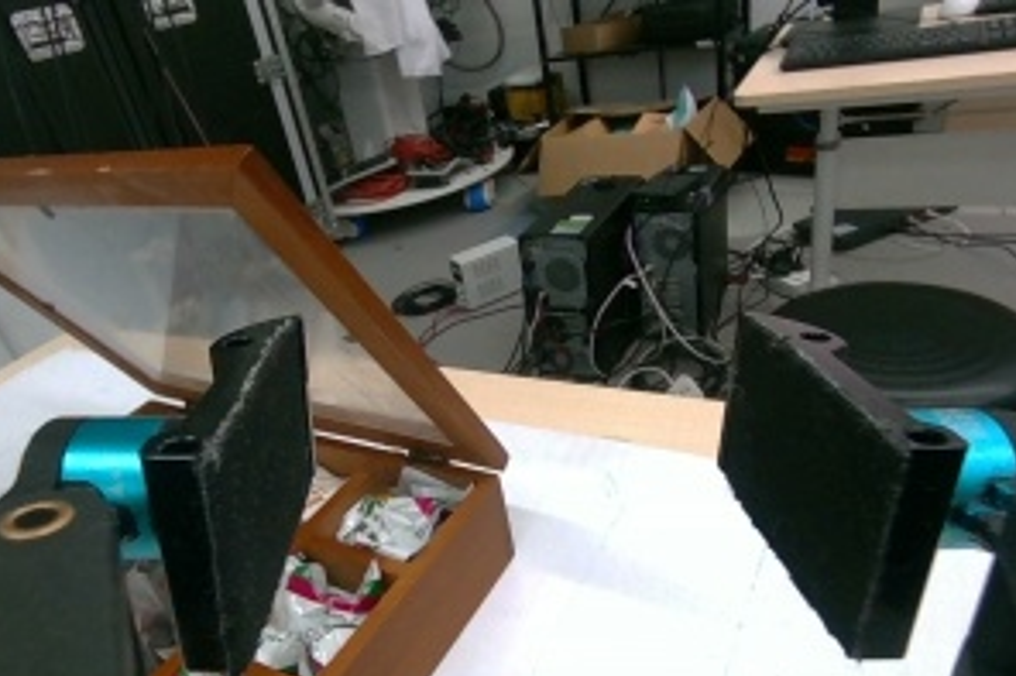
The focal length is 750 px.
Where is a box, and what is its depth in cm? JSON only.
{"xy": [602, 145], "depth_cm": 248.5}
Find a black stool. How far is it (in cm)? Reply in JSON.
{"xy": [949, 351], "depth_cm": 82.3}
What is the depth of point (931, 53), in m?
1.12
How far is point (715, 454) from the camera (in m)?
0.43
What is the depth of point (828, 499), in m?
0.08
